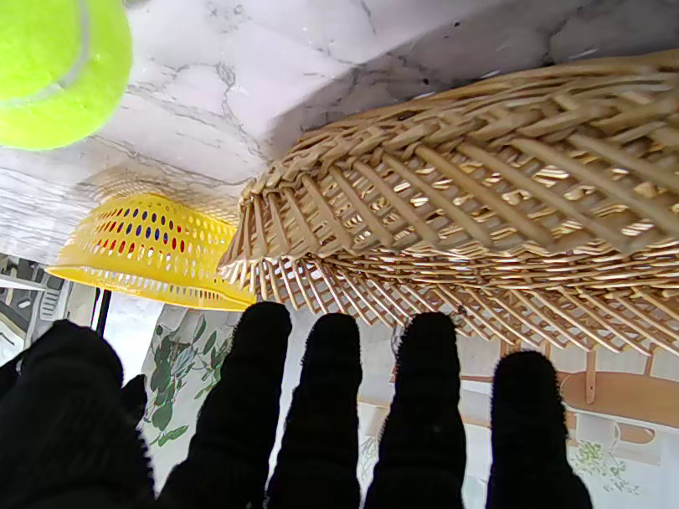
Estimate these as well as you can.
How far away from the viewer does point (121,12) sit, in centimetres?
That's 13.3 cm.
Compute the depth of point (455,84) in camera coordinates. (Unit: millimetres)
It's 182 mm away.
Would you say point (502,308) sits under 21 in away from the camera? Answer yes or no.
yes
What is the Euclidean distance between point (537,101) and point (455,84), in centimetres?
It's about 4.7 cm.
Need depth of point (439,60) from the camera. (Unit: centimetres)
Its depth is about 17.0 cm.
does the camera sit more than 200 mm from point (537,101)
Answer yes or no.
no
